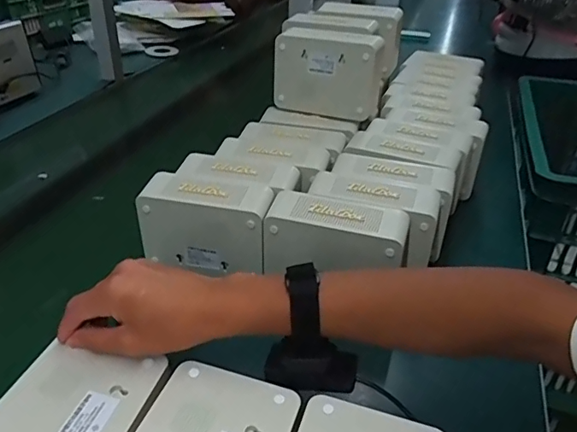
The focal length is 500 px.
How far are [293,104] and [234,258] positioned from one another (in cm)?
26.4

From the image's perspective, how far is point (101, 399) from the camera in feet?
1.206

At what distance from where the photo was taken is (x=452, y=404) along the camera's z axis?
0.444 meters

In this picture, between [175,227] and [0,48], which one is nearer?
[175,227]

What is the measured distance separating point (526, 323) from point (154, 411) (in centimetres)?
26.7

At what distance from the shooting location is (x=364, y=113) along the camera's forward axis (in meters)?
0.670

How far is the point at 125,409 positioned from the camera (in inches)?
14.33

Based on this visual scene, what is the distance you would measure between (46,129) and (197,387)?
2.167ft

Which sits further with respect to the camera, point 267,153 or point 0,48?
point 0,48

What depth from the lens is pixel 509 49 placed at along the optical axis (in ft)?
3.872

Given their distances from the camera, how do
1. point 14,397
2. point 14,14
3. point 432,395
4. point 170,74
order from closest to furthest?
point 14,397 < point 432,395 < point 170,74 < point 14,14

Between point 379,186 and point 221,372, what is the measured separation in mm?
258

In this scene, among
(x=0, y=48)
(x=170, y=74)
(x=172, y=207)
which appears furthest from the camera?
(x=170, y=74)

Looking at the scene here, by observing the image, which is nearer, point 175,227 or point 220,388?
point 220,388

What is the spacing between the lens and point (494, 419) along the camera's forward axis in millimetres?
429

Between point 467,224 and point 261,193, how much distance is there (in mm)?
326

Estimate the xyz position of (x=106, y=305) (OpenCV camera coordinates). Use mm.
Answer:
(-136, 67, 372)

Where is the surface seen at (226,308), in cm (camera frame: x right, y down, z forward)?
(-4.7, 7.0, 37.7)

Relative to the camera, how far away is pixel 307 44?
65.2cm

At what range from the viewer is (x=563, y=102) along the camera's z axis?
3.191 feet

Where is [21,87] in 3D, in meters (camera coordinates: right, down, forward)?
(-0.524, -0.253, 0.973)

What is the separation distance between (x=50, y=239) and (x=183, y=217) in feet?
1.046

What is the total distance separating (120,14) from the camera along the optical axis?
1.343 metres
